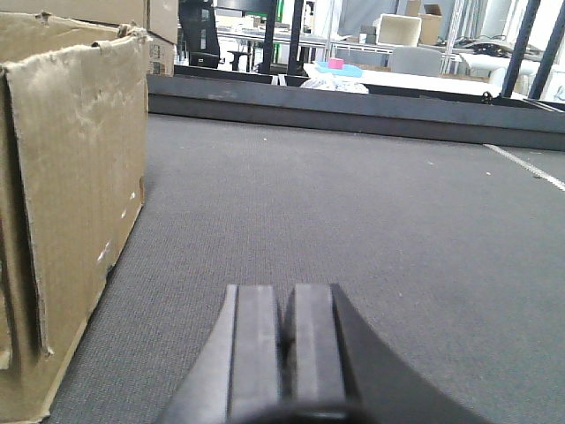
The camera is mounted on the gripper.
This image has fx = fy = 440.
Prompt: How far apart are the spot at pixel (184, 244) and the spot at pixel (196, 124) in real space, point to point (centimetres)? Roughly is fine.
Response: A straight line from the spot at pixel (184, 244) to the spot at pixel (196, 124) would be 48cm long.

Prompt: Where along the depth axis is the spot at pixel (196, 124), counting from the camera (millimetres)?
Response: The spot at pixel (196, 124) appears at a camera distance of 874mm.

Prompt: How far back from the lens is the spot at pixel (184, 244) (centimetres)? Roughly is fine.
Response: The distance from the camera to the spot at pixel (184, 244) is 44cm.

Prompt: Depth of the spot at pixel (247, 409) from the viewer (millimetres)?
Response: Measured from the camera, the spot at pixel (247, 409) is 71mm away.

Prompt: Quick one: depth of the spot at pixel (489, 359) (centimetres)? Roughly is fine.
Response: The camera is separated from the spot at pixel (489, 359) by 33cm.

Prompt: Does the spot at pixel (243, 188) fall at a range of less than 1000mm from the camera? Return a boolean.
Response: true

